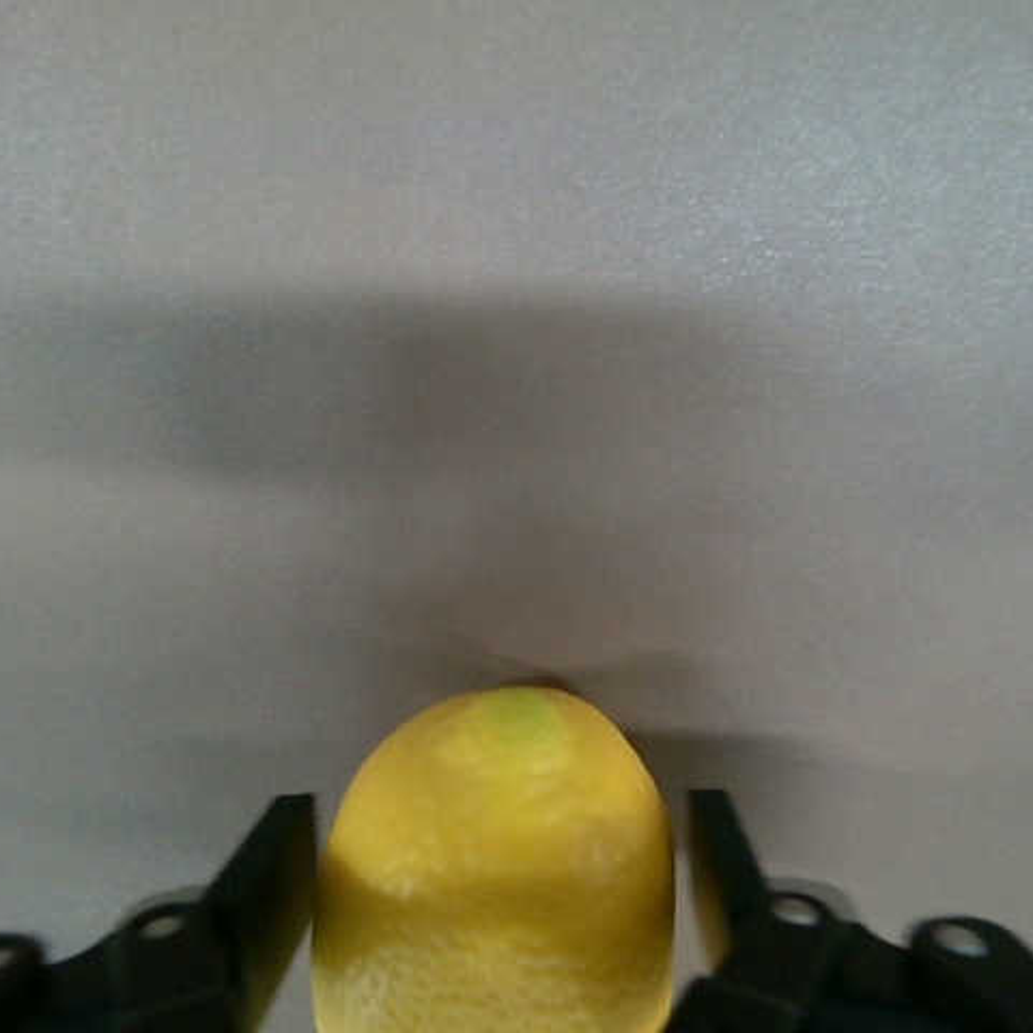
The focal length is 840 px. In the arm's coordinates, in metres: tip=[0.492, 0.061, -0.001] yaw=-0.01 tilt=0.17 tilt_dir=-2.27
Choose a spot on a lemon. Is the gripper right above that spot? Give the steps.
Lemon: at (496, 883)
Where the gripper would land: (501, 822)
Gap right in the image ~ 0.006 m
Gap up in the image ~ 0.014 m, after correcting for the viewing angle (in raw pixels, the point is below the landing spot)
Image right, in the arm's axes = (cos(yaw), sin(yaw)) = (cos(-0.01), sin(-0.01)) = (1.000, -0.010)
Image up, in the arm's axes = (-sin(yaw), cos(yaw)) = (0.010, 1.000)
Move = gap right * image right + gap up * image up = 0.006 * (1.000, -0.010) + 0.014 * (0.010, 1.000) = (0.006, 0.014) m
Goal = tip + move = (0.492, 0.061) + (0.006, 0.014) = (0.498, 0.075) m
Length of the move = sqrt(0.006**2 + 0.014**2) = 0.015 m
Lined up (within 0.02 m)? 0.015 < 0.02, so yes
